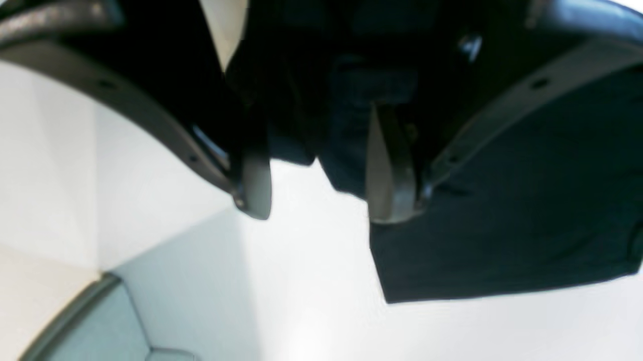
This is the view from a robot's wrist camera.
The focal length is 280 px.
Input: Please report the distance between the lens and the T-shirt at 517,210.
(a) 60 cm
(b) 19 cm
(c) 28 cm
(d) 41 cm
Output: (b)
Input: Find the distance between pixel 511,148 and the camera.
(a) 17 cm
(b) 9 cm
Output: (a)
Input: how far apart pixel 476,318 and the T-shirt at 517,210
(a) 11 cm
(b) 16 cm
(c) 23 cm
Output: (a)
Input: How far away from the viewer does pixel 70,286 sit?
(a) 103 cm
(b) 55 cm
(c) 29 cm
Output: (c)
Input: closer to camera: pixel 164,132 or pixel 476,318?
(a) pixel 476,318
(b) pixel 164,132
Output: (b)
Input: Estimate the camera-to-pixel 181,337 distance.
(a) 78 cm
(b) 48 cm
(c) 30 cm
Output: (c)
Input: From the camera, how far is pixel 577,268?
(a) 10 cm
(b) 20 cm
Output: (b)
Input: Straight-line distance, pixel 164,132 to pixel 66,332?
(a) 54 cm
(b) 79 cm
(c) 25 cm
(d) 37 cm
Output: (c)
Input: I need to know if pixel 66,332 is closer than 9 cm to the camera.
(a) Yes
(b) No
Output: (b)
